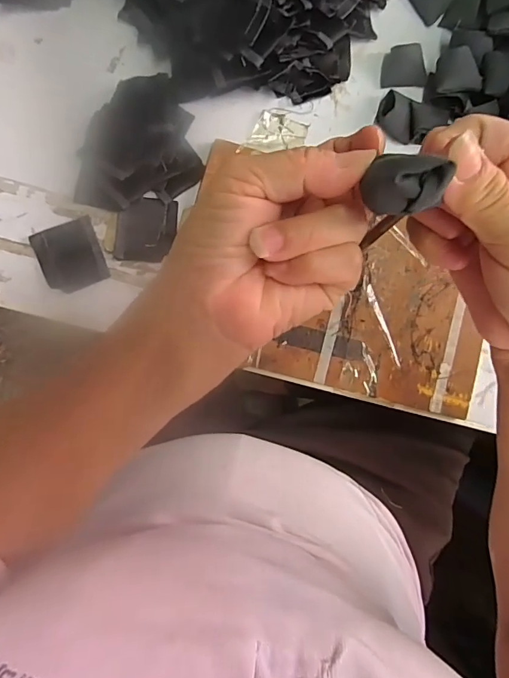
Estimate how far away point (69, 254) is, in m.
0.359
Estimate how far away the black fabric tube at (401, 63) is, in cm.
41.2
